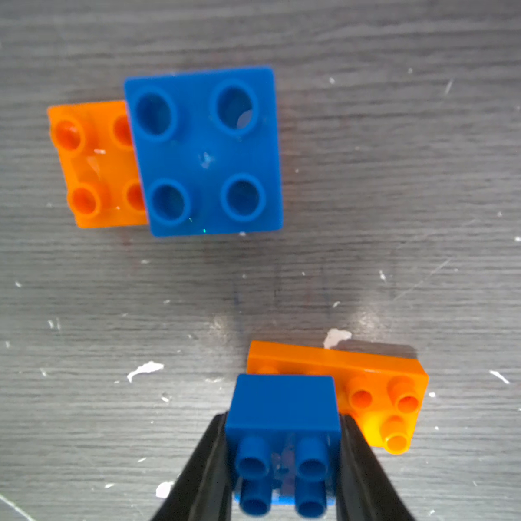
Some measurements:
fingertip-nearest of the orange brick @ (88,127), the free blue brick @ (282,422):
free blue brick
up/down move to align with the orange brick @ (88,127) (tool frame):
up: 8.3 cm
